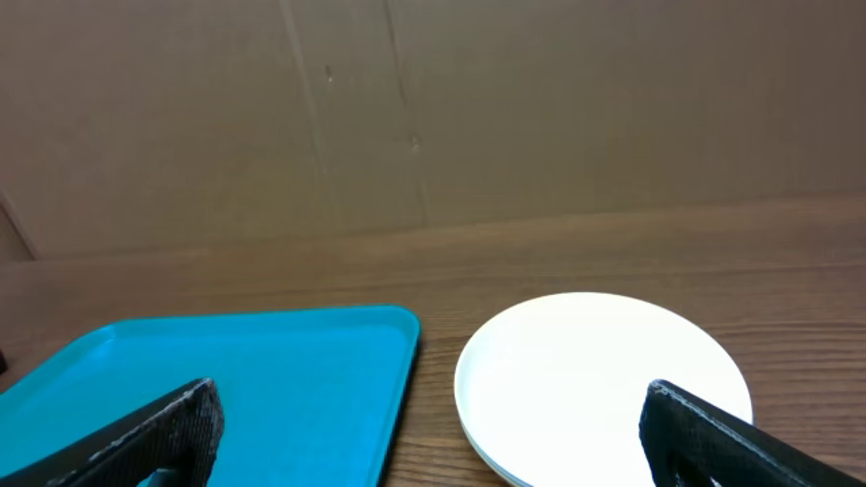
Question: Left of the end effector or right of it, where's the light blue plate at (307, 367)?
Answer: left

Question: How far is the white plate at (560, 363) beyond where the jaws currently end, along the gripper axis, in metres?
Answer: 0.204 meters

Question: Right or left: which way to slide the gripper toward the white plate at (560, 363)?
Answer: right

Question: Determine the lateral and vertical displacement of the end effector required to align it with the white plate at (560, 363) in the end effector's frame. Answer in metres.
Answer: right by 0.103 meters, then down by 0.160 meters

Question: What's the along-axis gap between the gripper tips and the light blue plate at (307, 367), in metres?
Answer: 0.249 meters

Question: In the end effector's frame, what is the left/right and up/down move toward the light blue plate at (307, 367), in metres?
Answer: left by 0.114 meters, then down by 0.204 meters

